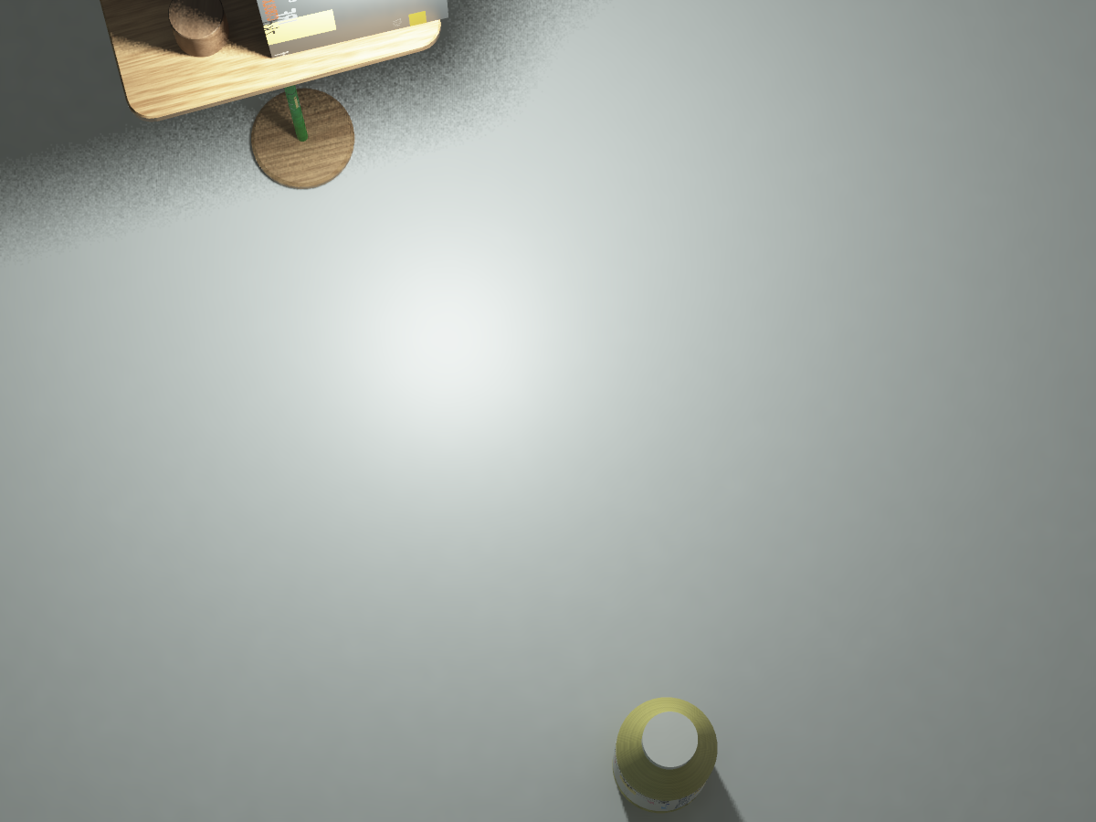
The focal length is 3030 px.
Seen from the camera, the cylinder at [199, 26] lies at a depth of 1.6 m.
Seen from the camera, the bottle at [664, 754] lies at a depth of 1.6 m.
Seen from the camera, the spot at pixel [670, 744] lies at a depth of 1.6 m.
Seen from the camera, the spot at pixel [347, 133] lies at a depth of 1.8 m.
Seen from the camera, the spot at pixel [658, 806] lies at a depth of 1.7 m.
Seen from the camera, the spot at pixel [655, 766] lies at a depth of 1.6 m.
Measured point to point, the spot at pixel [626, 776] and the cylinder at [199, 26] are 0.5 m apart.
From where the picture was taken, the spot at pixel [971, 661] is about 1.8 m away.
